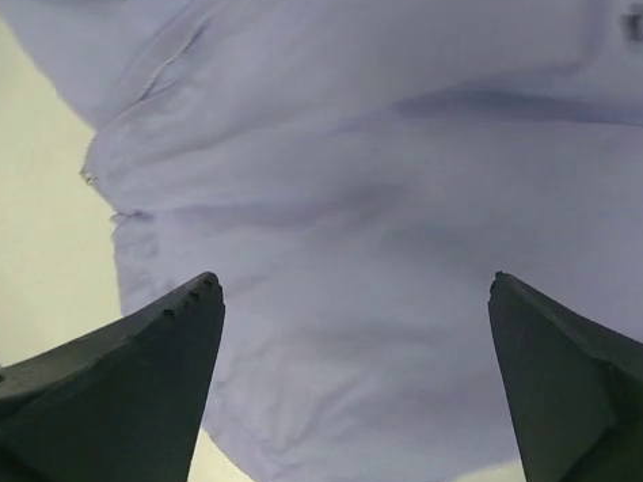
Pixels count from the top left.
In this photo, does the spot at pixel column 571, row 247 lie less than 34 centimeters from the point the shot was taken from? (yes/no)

Yes.

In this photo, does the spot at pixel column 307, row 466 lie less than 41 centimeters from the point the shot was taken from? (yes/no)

Yes.

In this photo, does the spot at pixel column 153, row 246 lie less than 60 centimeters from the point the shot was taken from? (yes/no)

Yes.

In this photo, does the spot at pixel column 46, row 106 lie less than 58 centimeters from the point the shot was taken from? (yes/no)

Yes.

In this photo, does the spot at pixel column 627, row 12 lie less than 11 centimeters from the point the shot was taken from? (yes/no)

No.

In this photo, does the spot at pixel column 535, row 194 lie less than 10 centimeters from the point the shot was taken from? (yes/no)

No.

